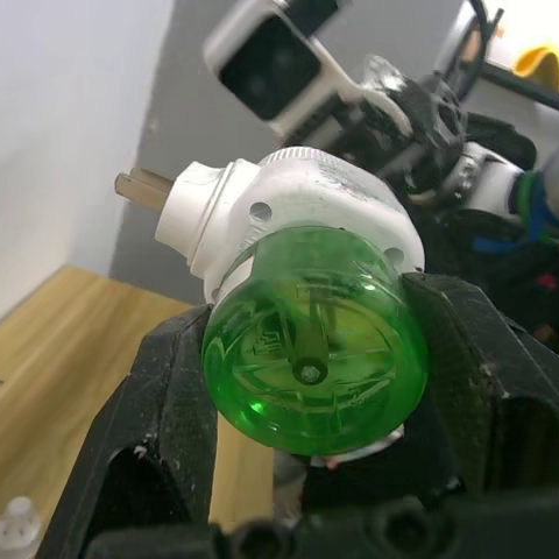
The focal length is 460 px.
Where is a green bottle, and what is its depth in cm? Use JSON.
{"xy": [315, 355], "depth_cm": 8.6}
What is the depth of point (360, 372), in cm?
8.7
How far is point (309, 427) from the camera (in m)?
0.09
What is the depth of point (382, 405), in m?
0.09
